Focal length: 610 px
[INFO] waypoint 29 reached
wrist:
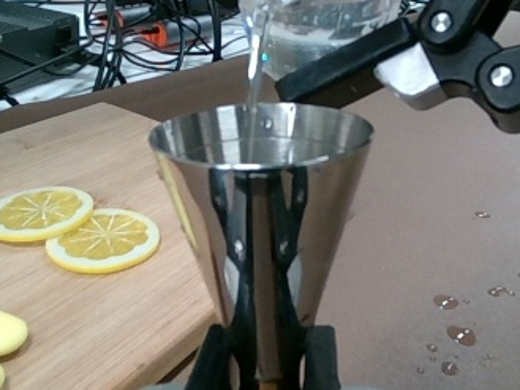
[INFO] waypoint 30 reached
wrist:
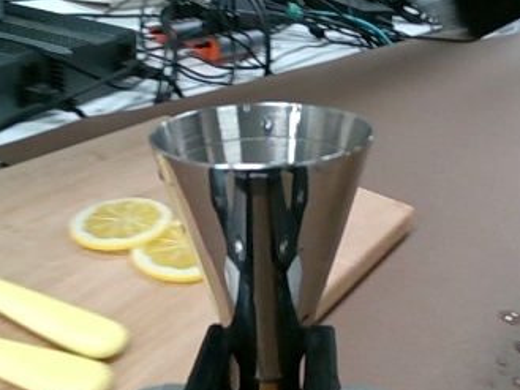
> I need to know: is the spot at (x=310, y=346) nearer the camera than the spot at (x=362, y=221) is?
Yes.
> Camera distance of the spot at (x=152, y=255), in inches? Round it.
14 in.
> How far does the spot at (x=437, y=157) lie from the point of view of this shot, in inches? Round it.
23 in.
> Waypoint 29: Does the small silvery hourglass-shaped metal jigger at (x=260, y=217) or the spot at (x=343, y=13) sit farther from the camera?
The spot at (x=343, y=13).
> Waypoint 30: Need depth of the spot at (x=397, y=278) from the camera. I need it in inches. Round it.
15 in.
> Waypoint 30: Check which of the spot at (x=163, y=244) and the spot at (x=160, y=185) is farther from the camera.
The spot at (x=160, y=185).
